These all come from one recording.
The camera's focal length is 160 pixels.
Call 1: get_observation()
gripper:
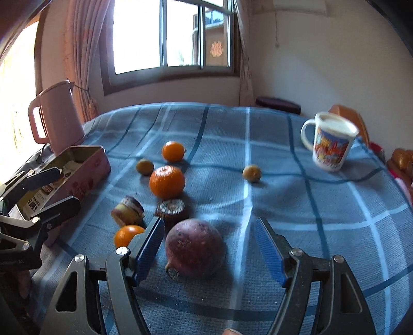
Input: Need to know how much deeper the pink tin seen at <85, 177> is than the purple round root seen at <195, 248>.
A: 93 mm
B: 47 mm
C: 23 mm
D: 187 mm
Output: A
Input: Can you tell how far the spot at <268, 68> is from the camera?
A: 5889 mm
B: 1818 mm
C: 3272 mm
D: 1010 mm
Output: B
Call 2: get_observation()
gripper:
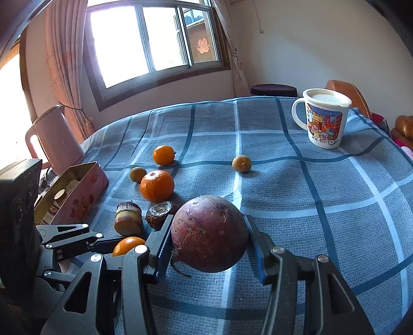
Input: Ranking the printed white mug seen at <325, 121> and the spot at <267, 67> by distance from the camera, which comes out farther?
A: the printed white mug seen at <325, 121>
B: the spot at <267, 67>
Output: B
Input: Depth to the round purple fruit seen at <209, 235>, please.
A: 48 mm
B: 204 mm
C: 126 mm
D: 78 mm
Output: D
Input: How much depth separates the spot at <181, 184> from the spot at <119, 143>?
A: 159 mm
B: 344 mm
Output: A
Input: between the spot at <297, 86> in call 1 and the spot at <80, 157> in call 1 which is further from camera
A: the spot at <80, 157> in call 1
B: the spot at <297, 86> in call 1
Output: B
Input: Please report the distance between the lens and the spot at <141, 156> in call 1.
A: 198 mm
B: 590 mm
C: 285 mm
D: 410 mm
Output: C
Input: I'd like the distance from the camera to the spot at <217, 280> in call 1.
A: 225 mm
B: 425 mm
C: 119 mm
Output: C
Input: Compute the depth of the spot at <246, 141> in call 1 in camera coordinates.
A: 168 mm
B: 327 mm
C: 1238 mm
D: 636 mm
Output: B
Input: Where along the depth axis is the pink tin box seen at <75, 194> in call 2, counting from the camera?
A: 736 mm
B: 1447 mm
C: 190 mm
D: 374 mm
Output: C
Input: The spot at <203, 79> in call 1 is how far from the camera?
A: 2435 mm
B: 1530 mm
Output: B
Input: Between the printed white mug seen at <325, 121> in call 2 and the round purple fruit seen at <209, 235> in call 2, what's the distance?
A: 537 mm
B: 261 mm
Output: B
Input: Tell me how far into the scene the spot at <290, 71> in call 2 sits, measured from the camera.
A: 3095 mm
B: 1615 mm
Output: B
